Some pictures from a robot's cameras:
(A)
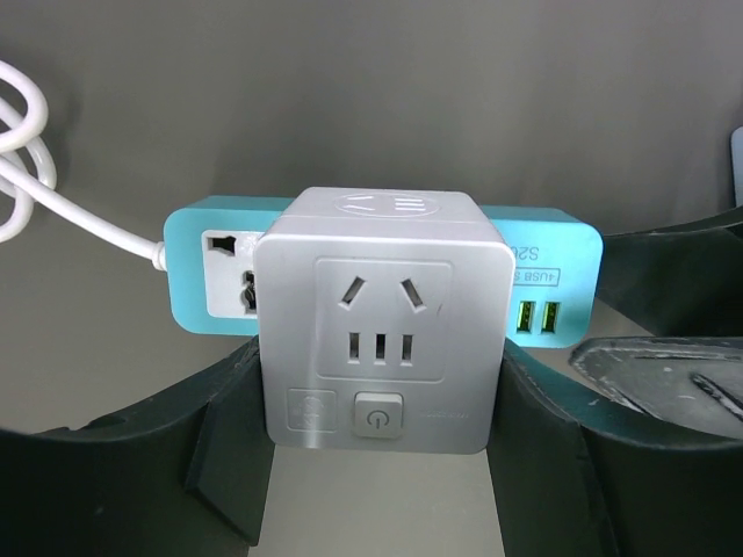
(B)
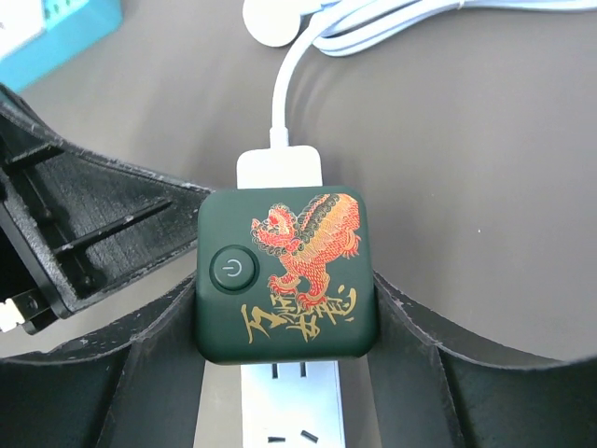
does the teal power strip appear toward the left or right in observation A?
Right.
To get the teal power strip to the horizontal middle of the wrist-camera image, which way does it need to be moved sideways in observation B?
Right.
